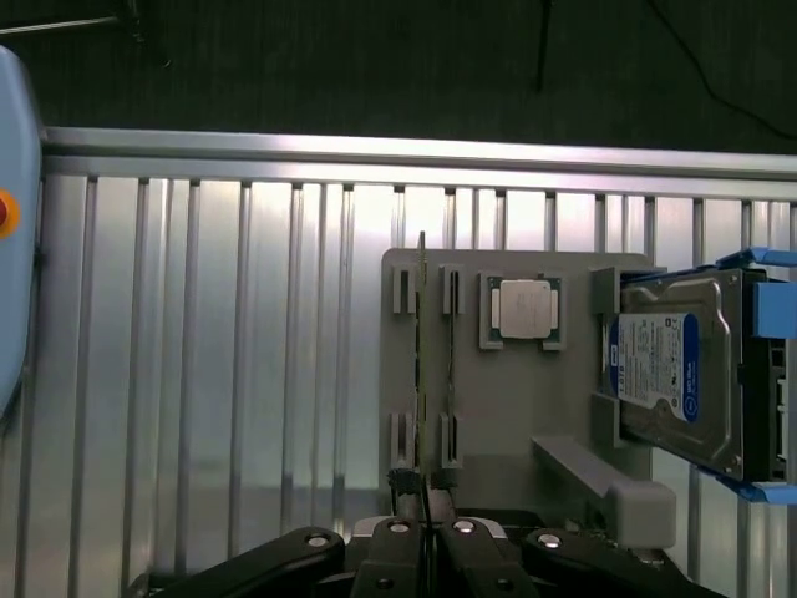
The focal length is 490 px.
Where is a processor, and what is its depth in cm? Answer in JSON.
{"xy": [524, 308], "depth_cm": 35.9}
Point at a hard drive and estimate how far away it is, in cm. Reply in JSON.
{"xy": [673, 361], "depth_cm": 27.7}
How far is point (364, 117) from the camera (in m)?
1.257
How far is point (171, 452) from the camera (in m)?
0.373
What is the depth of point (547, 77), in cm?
128.5
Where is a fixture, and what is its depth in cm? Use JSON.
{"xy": [498, 411], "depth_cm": 36.9}
